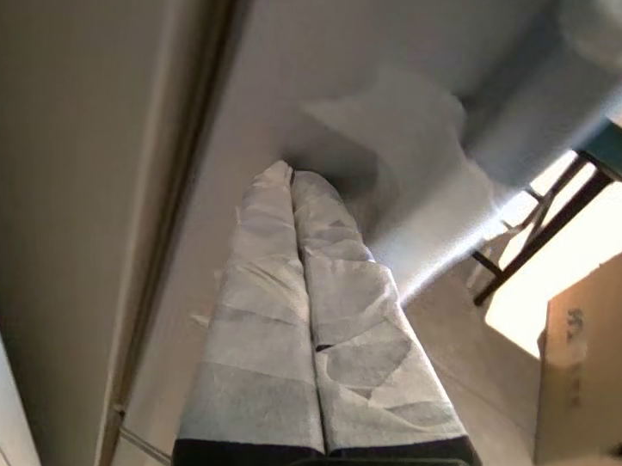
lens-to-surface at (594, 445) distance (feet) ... 3.9
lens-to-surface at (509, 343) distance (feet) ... 4.8
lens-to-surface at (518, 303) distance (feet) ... 5.0
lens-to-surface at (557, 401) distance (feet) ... 4.4
